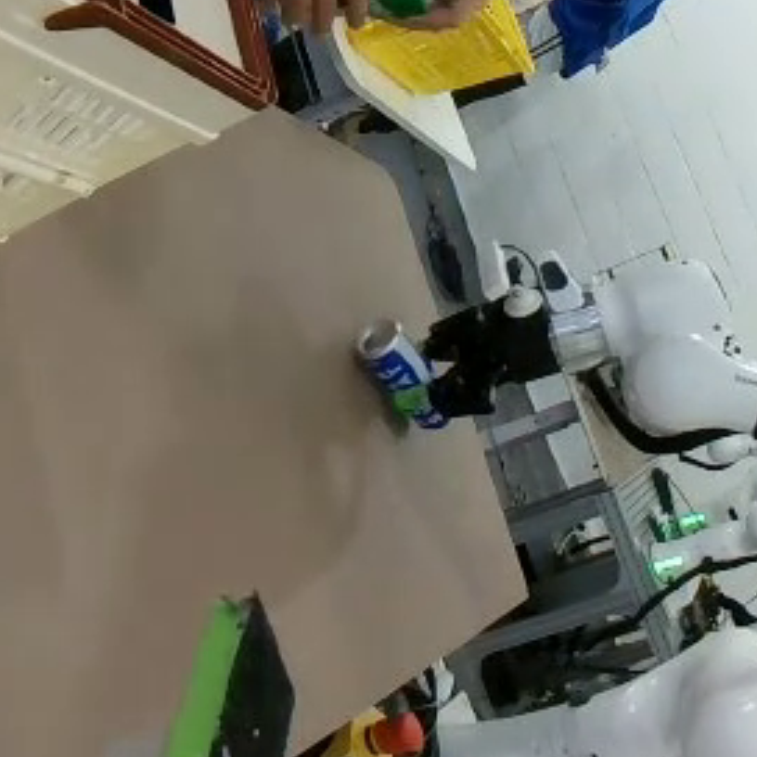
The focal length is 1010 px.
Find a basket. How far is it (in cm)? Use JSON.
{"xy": [432, 68], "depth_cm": 143.8}
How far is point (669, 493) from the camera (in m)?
2.79
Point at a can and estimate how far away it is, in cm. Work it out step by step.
Pixel: (388, 354)
Edges: (367, 327), (441, 428)
Size in the image = sqrt((441 - 367)^2 + (428 - 327)^2) = 125 px
Physical size ≈ 13.7 cm
Distance = focal length * physical size / size in the image = 1010 * 13.7 / 125 = 110.7 cm
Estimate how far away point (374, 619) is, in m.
0.87
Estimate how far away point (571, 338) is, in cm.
101.3
